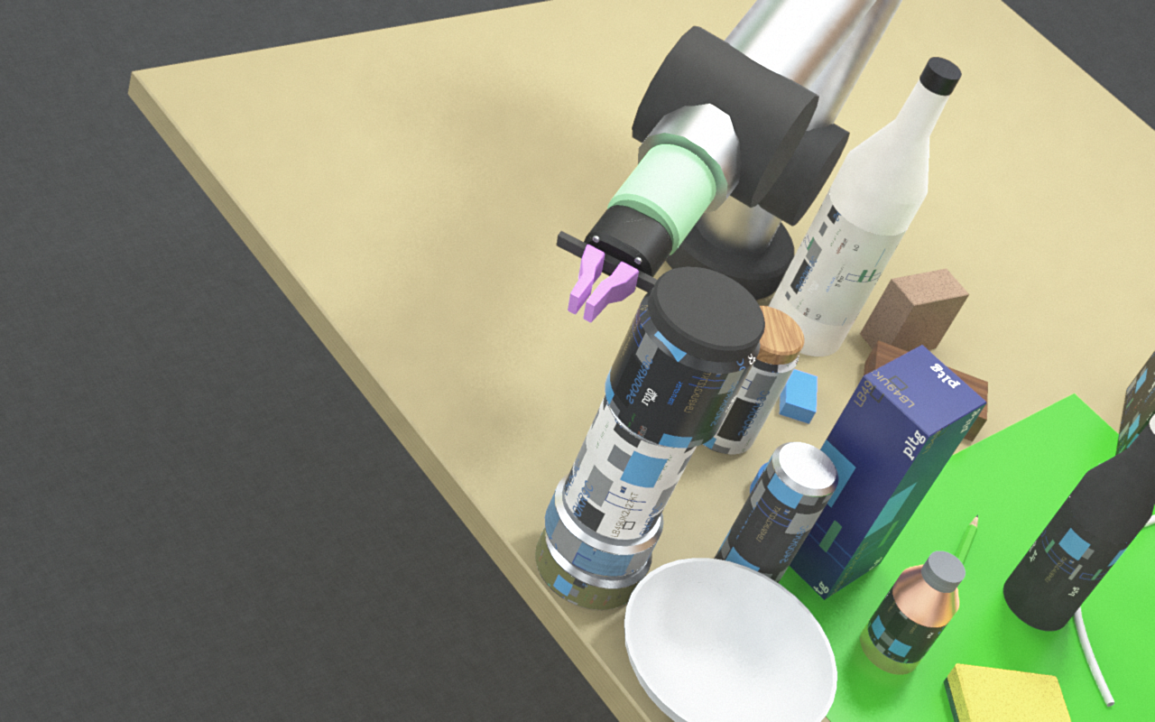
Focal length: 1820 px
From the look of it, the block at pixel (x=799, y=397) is 1.6 m from the camera.
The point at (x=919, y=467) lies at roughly 1.4 m from the camera.
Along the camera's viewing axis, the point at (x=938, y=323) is 1.7 m out.
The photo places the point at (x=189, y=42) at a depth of 2.7 m.
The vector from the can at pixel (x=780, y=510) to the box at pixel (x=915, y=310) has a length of 0.4 m.
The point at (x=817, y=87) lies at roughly 1.6 m from the camera.
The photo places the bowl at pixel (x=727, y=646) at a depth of 1.4 m.
